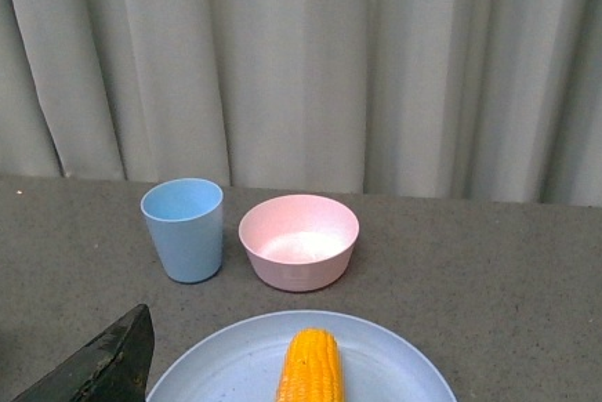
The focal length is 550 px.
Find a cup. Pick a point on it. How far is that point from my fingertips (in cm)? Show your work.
Where the fingertips would meet: pixel (366, 318), depth ≈ 10.0 cm
Cup: pixel (174, 225), depth ≈ 50.3 cm
Forward = object depth - fingertip depth = 50.3 - 10.0 = 40.3 cm
Right of the fingertips ≈ -14.4 cm
Down from the fingertips ≈ 0.6 cm
Total distance = √(forward² + right² + down²) = √(40.3² + (-14.4)² + 0.6²) = 42.8 cm
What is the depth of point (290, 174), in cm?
70.1
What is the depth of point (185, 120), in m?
0.662
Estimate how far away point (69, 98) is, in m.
0.653
